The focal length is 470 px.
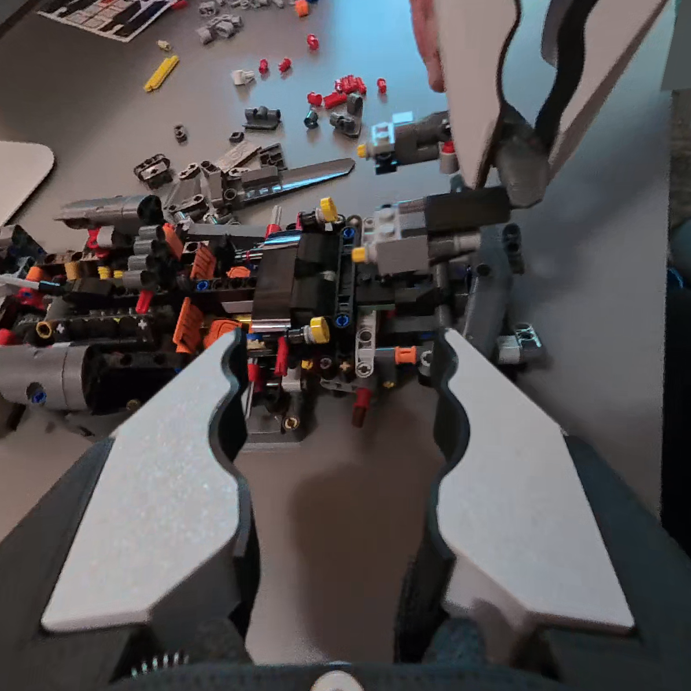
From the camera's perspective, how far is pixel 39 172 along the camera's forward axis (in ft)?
1.099

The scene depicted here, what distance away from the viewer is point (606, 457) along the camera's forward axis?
177 millimetres

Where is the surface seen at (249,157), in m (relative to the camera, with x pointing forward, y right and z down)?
(0.311, -0.062, -0.120)

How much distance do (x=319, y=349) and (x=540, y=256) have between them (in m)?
0.126

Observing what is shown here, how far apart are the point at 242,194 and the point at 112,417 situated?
0.519ft

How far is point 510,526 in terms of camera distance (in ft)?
0.234

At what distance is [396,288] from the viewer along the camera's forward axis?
0.205 meters

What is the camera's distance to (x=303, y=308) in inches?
7.30

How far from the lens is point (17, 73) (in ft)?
1.410

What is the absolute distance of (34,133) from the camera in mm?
372

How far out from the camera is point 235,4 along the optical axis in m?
0.431

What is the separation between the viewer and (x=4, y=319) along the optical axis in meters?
0.238

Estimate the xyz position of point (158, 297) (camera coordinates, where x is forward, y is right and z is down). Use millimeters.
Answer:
(211, -84, -20)

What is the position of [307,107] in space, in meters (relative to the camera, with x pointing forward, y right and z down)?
(0.335, -0.027, -0.162)
